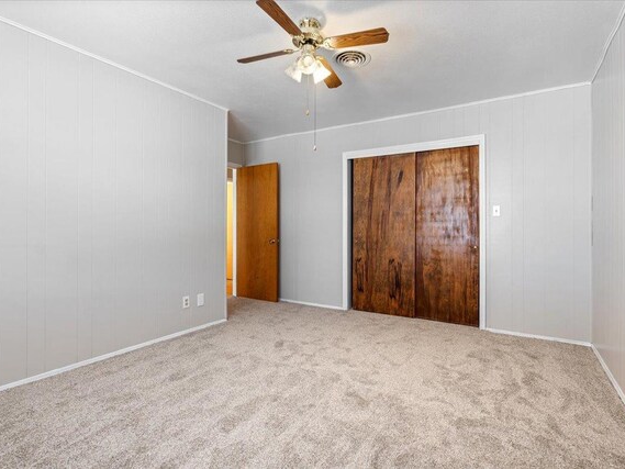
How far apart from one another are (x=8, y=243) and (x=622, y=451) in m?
3.69

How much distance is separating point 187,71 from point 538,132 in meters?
3.34

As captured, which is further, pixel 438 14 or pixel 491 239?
pixel 491 239

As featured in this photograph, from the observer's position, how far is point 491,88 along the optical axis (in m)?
3.23

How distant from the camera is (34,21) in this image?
90.2 inches

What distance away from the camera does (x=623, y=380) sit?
6.77ft

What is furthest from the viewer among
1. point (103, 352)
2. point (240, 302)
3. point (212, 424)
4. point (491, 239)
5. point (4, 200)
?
point (240, 302)

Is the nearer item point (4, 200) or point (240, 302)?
point (4, 200)

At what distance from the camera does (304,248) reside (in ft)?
15.7

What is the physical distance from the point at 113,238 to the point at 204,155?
1292 mm

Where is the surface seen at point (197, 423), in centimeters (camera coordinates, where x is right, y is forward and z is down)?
(-63, 187, 103)

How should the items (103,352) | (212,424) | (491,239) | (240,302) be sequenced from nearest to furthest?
(212,424) < (103,352) < (491,239) < (240,302)

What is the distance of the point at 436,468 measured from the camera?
1498 mm

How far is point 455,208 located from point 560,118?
1.26m

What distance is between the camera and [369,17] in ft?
7.01

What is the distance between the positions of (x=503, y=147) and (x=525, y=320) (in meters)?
1.76

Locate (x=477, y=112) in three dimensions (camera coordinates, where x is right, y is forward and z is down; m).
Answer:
(1.76, 3.60, -1.30)

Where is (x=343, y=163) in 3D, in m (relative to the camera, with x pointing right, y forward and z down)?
(0.40, 4.45, -0.93)

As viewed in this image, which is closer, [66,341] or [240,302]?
[66,341]

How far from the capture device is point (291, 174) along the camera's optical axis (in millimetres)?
4886

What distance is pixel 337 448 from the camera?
5.40 ft

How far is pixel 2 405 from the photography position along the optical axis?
2.08 metres

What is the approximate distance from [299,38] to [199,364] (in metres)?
2.43
